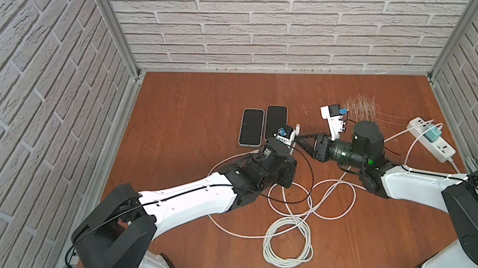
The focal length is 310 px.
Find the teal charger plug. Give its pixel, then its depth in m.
(432, 135), 0.975 m
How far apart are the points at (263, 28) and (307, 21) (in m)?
0.157
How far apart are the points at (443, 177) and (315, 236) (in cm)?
41.1
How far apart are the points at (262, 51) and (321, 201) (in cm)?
58.7
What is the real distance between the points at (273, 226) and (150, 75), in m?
0.746
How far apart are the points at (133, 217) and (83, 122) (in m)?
0.588
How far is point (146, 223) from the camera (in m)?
0.436
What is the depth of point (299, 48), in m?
1.176
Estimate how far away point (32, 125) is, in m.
0.727
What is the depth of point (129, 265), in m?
0.442
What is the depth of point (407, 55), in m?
1.209
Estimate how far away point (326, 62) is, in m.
1.240
